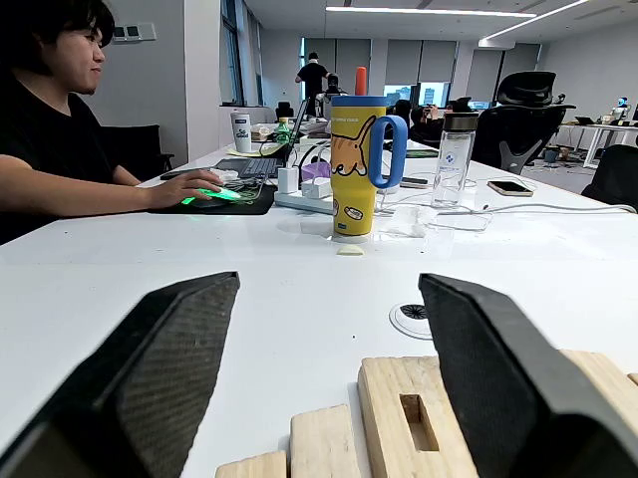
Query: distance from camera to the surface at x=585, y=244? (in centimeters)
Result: 47.7
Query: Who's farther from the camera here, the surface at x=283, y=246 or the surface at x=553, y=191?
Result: surface at x=553, y=191
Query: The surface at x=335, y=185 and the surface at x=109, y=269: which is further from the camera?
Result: surface at x=335, y=185
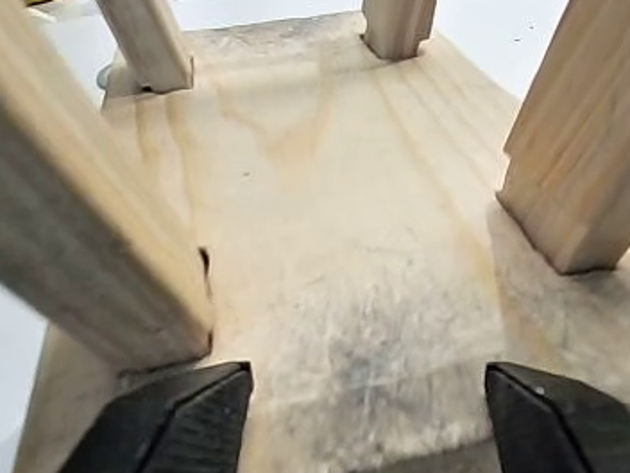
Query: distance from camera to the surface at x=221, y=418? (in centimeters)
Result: 8.2
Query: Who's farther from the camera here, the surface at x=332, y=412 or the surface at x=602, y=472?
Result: surface at x=332, y=412
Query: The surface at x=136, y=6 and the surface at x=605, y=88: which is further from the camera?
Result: surface at x=136, y=6
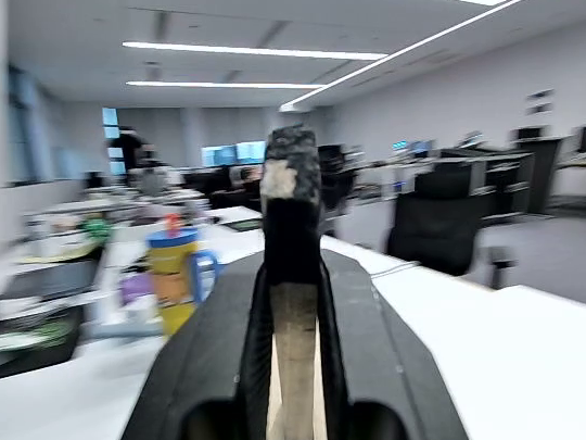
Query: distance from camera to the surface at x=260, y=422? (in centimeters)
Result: 6.5
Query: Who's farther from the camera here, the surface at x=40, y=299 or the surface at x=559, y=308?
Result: surface at x=40, y=299
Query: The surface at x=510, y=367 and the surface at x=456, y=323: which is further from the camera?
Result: surface at x=456, y=323
